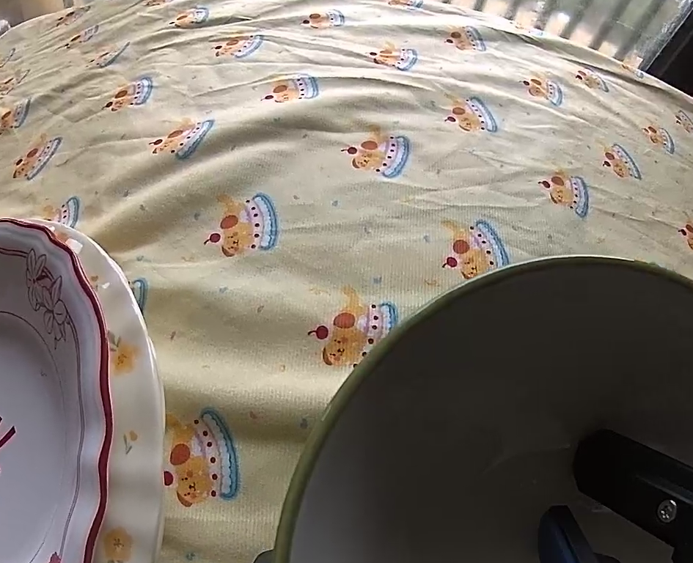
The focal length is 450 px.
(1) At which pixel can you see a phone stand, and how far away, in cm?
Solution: This photo doesn't show any phone stand.
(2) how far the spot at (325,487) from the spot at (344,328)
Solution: It comes to 13.0 centimetres.
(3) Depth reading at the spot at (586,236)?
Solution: 24.1 centimetres or so.
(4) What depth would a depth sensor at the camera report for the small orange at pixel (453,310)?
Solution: This photo doesn't show any small orange.
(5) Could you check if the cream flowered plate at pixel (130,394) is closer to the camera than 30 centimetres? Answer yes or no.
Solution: Yes
